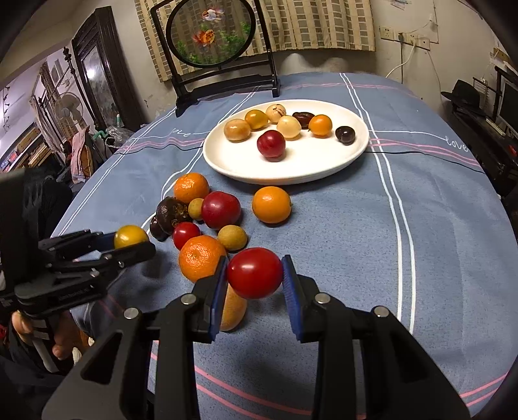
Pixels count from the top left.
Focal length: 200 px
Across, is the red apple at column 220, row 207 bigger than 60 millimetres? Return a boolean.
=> False
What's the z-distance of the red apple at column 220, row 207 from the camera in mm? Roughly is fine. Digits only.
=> 194
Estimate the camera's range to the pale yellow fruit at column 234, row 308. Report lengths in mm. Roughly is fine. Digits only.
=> 129
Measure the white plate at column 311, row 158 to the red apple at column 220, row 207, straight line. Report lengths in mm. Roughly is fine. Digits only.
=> 147
